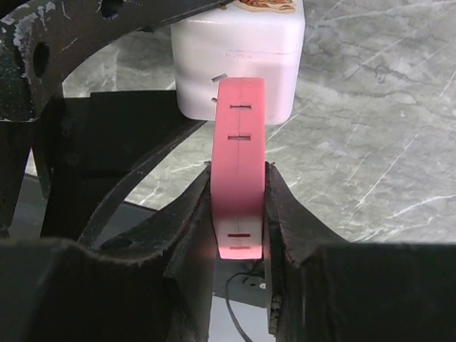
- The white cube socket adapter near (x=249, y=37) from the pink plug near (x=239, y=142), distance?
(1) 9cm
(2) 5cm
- 2
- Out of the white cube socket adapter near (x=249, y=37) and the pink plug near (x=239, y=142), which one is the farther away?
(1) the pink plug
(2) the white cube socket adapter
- 2
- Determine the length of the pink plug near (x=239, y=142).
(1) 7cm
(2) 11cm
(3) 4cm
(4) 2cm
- 1
